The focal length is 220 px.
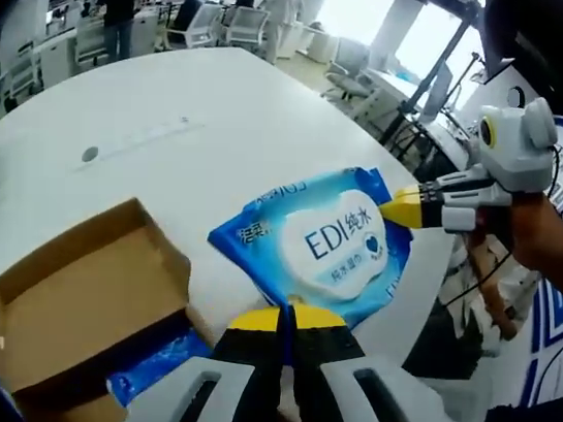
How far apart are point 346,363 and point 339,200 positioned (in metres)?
0.129

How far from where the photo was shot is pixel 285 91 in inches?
24.30

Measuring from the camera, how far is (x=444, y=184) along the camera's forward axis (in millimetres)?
165

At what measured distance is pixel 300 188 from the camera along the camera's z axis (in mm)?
148

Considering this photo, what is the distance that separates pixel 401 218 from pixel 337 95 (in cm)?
278.9

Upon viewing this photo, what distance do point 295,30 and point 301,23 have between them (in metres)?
0.239

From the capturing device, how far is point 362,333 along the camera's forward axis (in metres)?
0.256

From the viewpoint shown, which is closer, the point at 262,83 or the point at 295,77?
the point at 262,83

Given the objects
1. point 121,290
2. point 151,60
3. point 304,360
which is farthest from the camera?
point 151,60

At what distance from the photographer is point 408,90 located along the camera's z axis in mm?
1793

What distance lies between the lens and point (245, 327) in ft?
0.282

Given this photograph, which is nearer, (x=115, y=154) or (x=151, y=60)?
(x=115, y=154)

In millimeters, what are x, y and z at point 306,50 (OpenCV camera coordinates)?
(504, -3465, 3744)

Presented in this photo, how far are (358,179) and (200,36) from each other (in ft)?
8.647

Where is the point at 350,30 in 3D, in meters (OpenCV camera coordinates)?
(1.359, -3.646, 3.104)

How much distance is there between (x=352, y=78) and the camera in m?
2.253

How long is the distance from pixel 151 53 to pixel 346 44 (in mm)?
2401

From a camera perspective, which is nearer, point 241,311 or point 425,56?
point 241,311

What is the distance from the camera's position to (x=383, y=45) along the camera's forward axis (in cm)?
281.1

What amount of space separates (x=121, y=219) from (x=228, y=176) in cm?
18.5

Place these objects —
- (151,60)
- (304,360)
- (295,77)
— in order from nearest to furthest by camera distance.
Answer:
(304,360)
(151,60)
(295,77)

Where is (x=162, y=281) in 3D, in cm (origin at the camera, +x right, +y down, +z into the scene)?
(-10.6, 6.2, 16.7)

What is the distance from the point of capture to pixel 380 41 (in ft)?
9.119
